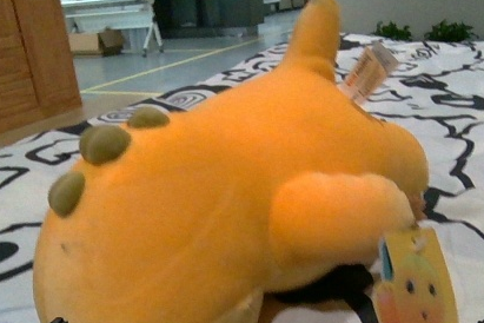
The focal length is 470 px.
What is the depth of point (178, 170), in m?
0.21
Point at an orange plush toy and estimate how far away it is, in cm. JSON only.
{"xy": [207, 215], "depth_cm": 20.7}
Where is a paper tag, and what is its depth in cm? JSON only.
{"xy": [417, 310], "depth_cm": 21.2}
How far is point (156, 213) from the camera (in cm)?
19.8
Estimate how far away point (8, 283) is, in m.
0.31
